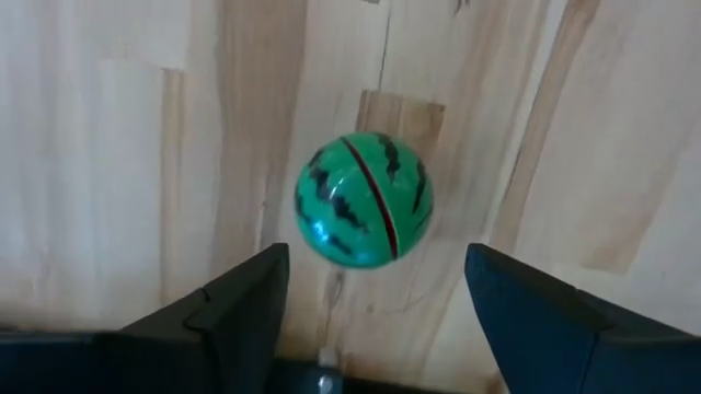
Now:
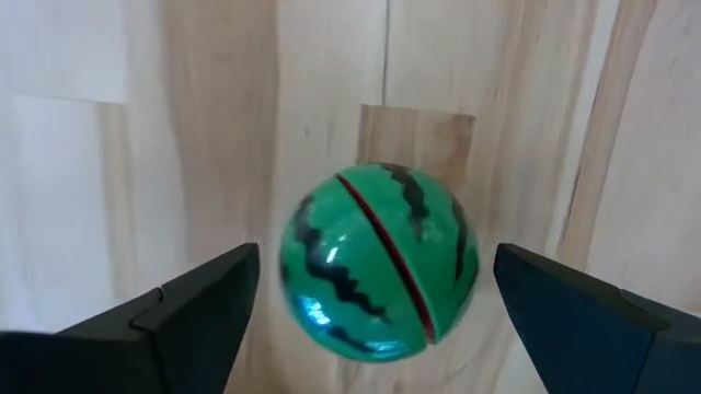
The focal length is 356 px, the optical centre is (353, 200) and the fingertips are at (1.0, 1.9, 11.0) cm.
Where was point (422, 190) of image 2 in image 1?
[397, 152]
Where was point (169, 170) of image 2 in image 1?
[212, 125]
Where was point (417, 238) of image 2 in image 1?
[393, 182]
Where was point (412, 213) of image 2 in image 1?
[389, 167]
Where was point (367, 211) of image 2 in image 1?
[361, 163]
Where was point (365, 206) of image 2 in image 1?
[360, 160]
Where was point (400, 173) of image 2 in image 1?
[385, 140]
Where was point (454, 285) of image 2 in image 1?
[414, 217]
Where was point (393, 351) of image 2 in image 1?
[368, 261]
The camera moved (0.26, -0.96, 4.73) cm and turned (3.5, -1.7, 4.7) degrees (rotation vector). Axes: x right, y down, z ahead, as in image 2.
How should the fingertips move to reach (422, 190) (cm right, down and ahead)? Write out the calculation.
Same point in image 1: (397, 152)
Lens distortion: small
Corrected for the turn = (397, 152) rotated by (-3.5, 1.7, -4.7) degrees = (404, 170)
Disparity in y = 170 - 190 = -20 px
Pixels from centre = 170 - 200 = -30 px
Depth = (focal length · move down - pixels from centre · move ahead) / disparity = (356 · (-0.96) - (-30) · 4.73) / (-20) = (-341.76 - (-141.9)) / (-20) = -199.86 / (-20) = 10.0 cm
Right of the camera = (x - centre x) · depth / focal length = (422 - 353) · 10.0 / 356 = 1.9 cm
Down from the camera = (y - centre y) · depth / focal length = (190 - 200) · 10.0 / 356 = -0.3 cm
Offset = (right, down, depth) - fingertips = (1.9, -0.3, 10.0) - (1.0, 1.9, 11.0) = (0.9, -2.2, -1.0) cm
Between the fingers? no
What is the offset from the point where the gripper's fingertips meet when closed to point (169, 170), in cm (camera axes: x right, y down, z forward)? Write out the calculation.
Same point in image 1: (212, 125)
Lens distortion: small
Corrected for the turn = (212, 125) rotated by (-3.5, 1.7, -4.7) degrees = (221, 159)
Disparity in x = 221 - 169 = 52 px
Pixels from centre = 221 - 353 = -132 px
Depth = (focal length · move right - pixels from centre · move ahead) / disparity = (356 · 0.26 - (-132) · 4.73) / 52 = (92.56 - (-624.36)) / 52 = 716.92 / 52 = 13.8 cm
Right of the camera = (x - centre x) · depth / focal length = (169 - 353) · 13.8 / 356 = -7.1 cm
Down from the camera = (y - centre y) · depth / focal length = (170 - 200) · 13.8 / 356 = -1.2 cm
Offset = (right, down, depth) - fingertips = (-7.1, -1.2, 13.8) - (1.0, 1.9, 11.0) = (-8.1, -3.1, 2.8) cm
Between the fingers? no
